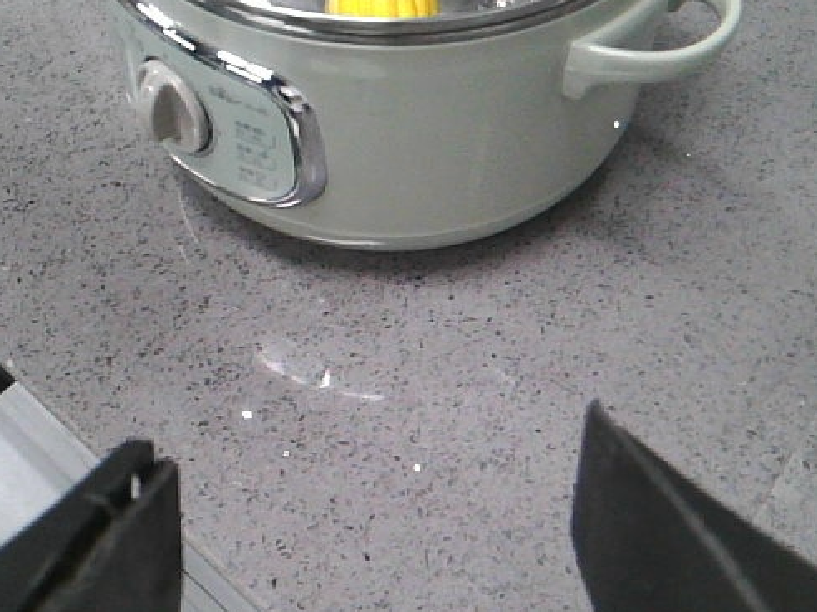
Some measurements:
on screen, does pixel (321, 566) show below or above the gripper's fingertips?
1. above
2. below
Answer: 2.
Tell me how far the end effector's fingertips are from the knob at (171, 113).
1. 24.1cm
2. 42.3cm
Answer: 1.
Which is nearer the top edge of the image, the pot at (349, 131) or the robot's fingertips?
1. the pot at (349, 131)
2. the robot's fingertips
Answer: 1.
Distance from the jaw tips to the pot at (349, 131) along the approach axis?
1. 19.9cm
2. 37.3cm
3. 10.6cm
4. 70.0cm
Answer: 1.
